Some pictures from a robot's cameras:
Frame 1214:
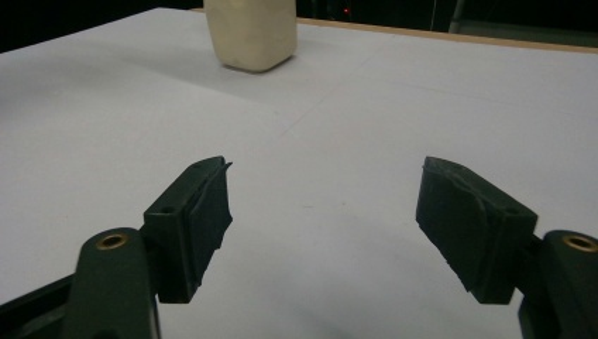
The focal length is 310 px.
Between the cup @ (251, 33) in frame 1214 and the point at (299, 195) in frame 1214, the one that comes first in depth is the point at (299, 195) in frame 1214.
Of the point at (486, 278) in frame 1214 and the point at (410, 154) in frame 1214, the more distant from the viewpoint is the point at (410, 154) in frame 1214.
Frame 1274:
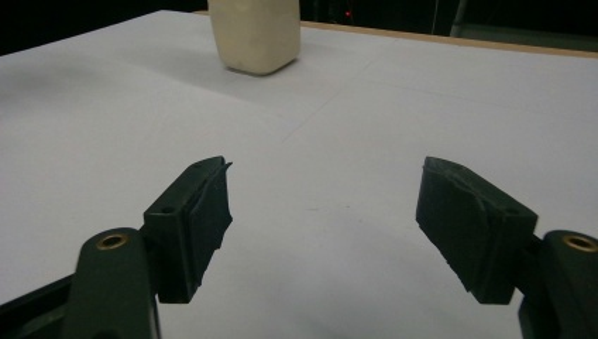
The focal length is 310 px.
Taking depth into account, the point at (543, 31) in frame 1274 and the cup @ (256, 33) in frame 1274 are one hundred forty-three centimetres apart.
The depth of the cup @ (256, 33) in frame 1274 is thirty-one centimetres.
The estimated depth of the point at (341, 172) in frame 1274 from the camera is twenty-one centimetres.
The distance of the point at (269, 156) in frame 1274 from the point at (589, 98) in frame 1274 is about twenty-eight centimetres.
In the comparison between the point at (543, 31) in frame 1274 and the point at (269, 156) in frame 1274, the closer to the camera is the point at (269, 156) in frame 1274.
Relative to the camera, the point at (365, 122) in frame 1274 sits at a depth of twenty-six centimetres.
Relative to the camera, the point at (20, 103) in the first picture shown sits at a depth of thirty-two centimetres.
